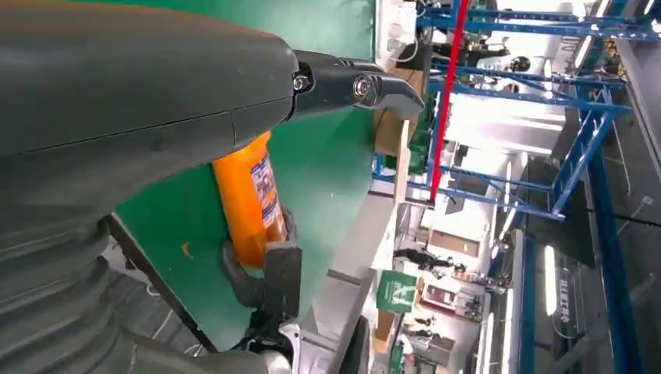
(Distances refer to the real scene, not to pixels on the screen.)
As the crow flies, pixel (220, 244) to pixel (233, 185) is 116 millimeters.
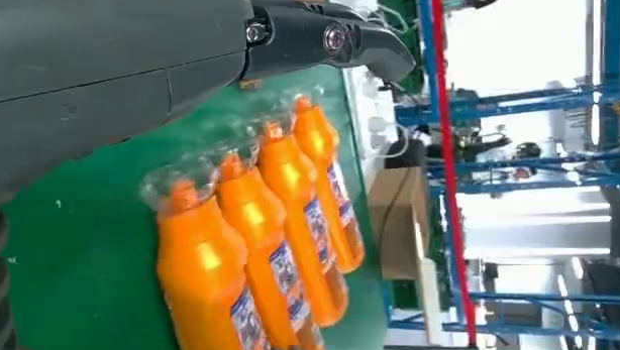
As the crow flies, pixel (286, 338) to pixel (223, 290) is 140 millimeters.
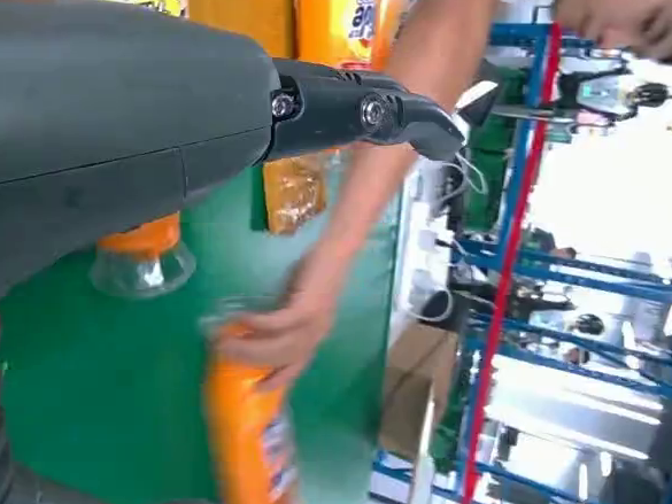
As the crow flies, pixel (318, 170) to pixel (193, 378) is 260 millimeters.
